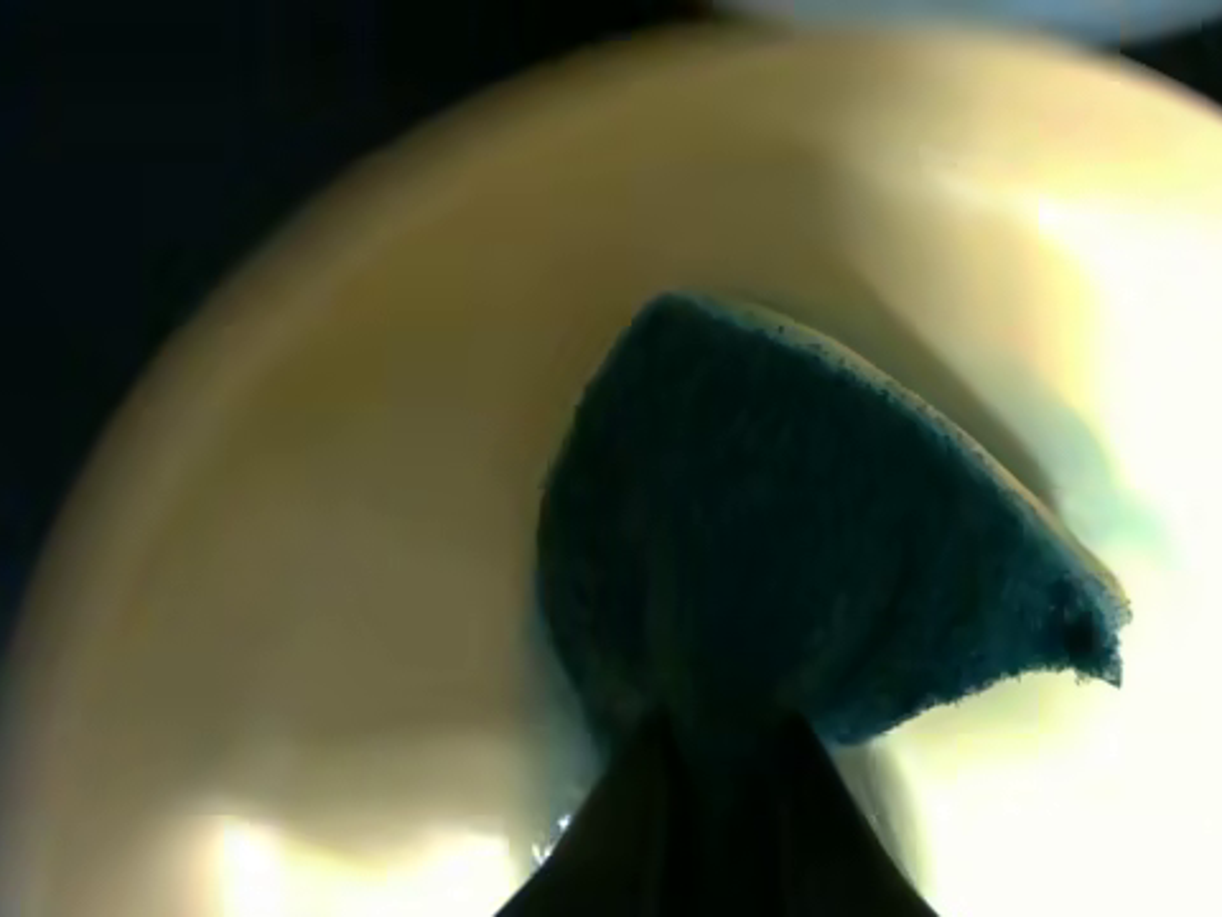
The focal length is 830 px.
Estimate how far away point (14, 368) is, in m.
0.09
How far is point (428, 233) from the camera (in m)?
0.09
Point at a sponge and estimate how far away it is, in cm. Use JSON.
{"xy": [805, 564], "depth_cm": 8.5}
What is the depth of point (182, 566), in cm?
9.6
